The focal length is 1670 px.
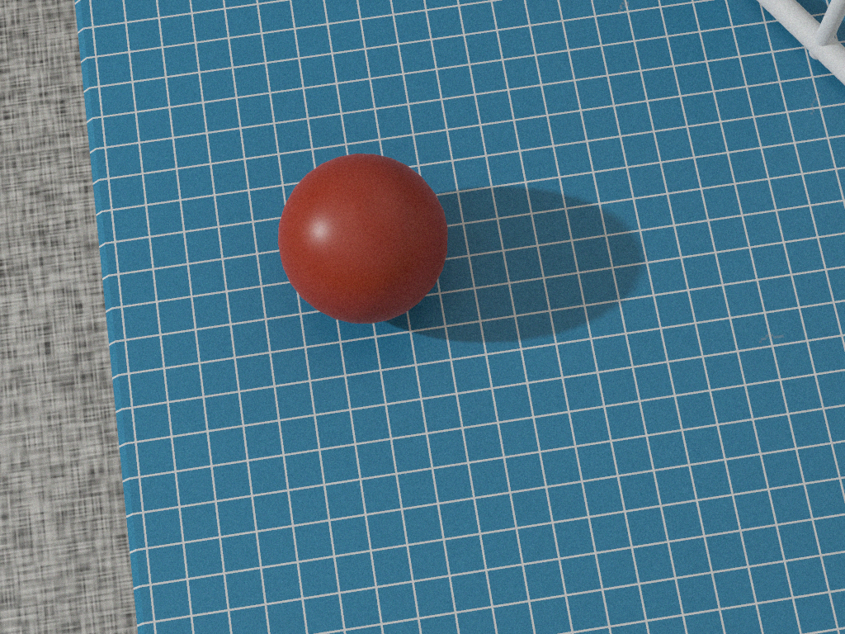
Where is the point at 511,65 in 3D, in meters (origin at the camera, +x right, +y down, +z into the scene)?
(0.024, -0.069, 0.461)

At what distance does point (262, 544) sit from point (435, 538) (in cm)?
4.3

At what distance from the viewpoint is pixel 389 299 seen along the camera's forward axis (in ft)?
1.342

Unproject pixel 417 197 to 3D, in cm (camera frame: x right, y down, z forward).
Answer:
(-0.1, -2.9, 40.9)

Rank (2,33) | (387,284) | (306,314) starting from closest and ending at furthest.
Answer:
(387,284) → (306,314) → (2,33)

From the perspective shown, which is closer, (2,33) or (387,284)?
(387,284)

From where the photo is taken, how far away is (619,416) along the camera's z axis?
0.429m

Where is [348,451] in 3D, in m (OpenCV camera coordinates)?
(-0.019, 0.034, 0.427)

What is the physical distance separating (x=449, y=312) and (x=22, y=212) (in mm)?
994

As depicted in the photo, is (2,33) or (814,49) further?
(2,33)

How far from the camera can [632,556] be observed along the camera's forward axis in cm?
41.8

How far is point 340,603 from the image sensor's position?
415 millimetres

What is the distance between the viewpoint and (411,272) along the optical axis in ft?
1.335

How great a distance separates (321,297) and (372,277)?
1.5 cm

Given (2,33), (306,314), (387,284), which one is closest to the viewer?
(387,284)

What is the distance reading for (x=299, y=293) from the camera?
1.371ft

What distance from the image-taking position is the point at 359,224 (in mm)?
401

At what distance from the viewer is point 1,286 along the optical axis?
1351 millimetres

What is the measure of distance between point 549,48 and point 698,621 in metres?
0.161

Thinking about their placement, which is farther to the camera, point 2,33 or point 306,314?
point 2,33

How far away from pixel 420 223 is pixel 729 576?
117 mm

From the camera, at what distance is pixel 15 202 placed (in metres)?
1.374

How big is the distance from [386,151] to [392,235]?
0.057 meters
